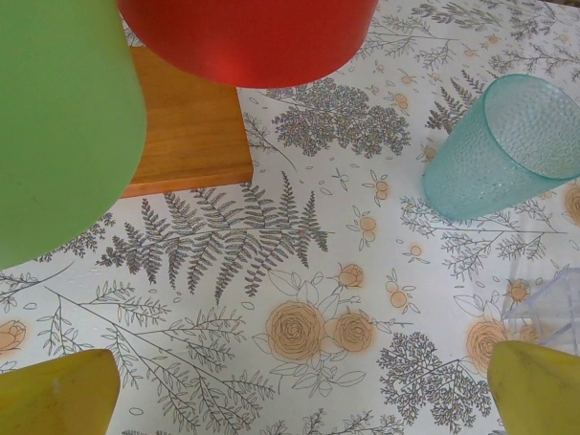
The red plastic vessel is on the left or the right of the end effector?
Pretty sure it's left.
Is the closest approach of the TCP's axis to the wooden block within 3.8 centimeters?
No.
how far till the fingertips are even with the wooden block
20.3 centimeters forward.
How much approach distance remains between the fingertips and the red plastic vessel?
It's 3.4 centimeters.
